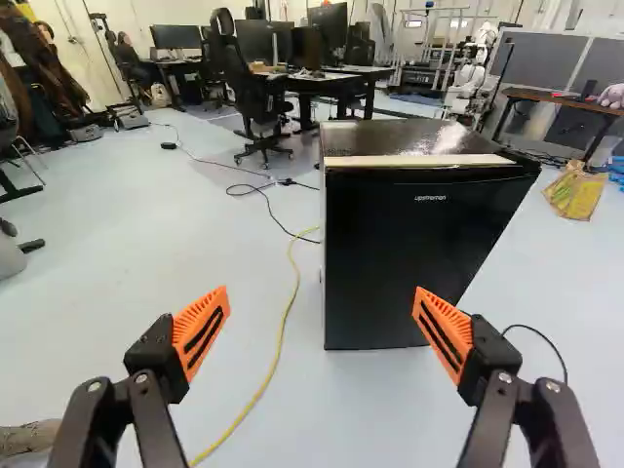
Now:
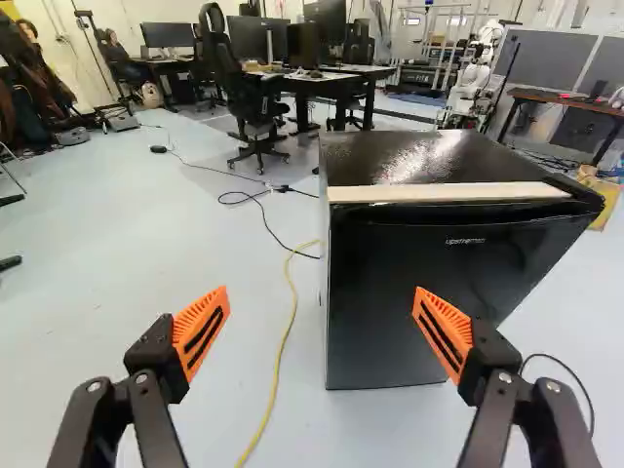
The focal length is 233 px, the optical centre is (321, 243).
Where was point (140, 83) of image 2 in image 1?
[149, 83]
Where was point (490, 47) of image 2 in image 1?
[484, 48]
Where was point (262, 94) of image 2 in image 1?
[268, 93]
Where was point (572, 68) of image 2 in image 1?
[565, 68]
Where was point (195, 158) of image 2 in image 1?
[203, 154]
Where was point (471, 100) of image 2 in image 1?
[467, 100]
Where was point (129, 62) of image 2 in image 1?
[138, 63]
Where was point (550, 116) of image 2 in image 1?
[543, 114]
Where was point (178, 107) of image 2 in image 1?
[186, 107]
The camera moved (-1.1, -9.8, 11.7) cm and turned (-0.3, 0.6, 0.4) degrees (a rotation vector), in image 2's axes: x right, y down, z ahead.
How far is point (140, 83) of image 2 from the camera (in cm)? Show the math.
In image 1: (149, 83)
Lens distortion: small
Corrected for the turn = (149, 83) rotated by (0.3, -0.6, -0.4) degrees = (143, 81)
Shift in x = 143 − 140 = 3 px, too small to triangulate
Depth ≈ 467.0 cm
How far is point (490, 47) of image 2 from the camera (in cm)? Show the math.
In image 1: (484, 48)
Lens distortion: too large to triangulate
Depth ≈ 190.2 cm
